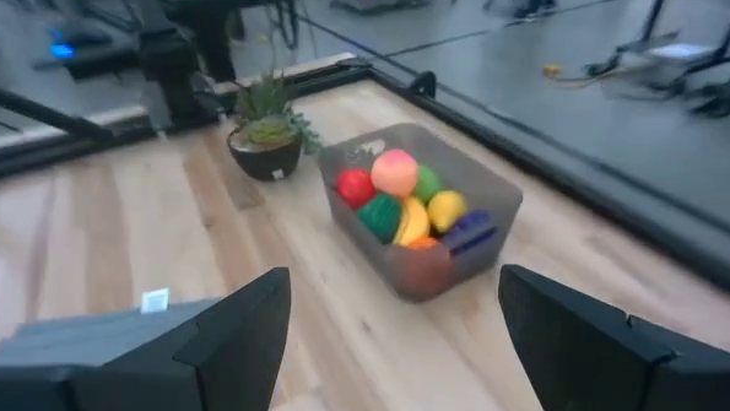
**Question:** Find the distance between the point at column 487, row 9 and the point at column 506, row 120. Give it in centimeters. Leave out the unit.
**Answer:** 269.0

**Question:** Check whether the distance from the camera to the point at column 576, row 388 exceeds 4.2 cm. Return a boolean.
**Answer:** true

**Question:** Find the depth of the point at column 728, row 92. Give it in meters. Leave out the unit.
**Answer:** 2.456

